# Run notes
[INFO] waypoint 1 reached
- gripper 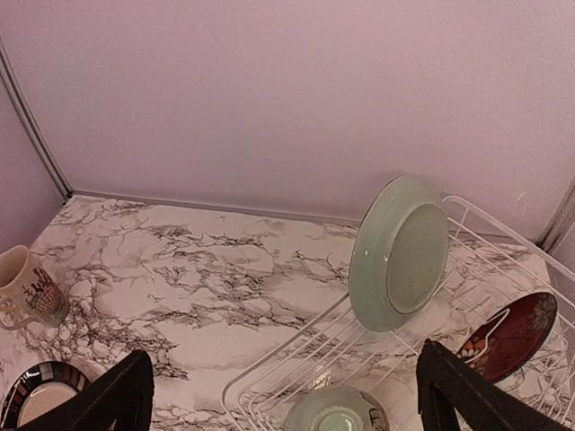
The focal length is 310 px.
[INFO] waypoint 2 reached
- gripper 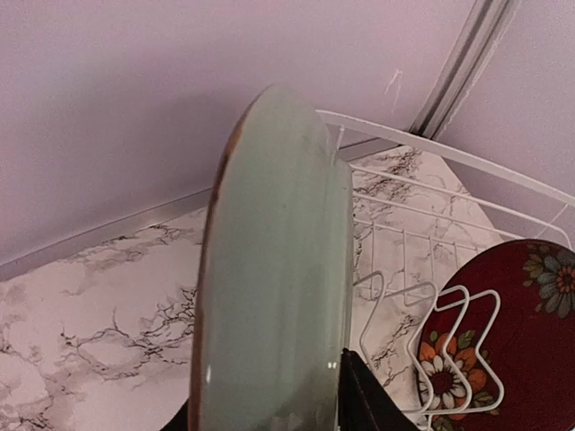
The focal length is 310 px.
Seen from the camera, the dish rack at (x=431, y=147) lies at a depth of 202mm.
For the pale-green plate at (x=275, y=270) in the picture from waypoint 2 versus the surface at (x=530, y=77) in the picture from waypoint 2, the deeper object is the surface at (x=530, y=77) in the picture from waypoint 2.
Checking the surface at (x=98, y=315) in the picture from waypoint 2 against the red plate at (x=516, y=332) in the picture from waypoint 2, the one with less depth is the red plate at (x=516, y=332) in the picture from waypoint 2.
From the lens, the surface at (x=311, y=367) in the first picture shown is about 368mm away.
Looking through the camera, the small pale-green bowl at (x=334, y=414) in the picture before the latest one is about 249mm away.
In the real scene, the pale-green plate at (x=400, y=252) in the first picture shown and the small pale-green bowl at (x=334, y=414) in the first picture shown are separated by 179mm, point to point.
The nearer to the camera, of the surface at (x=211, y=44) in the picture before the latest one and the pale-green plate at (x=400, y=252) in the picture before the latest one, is the pale-green plate at (x=400, y=252) in the picture before the latest one.
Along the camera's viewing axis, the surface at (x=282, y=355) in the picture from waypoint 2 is 65mm out.
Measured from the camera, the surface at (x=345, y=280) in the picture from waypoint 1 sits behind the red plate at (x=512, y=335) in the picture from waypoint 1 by 197mm.
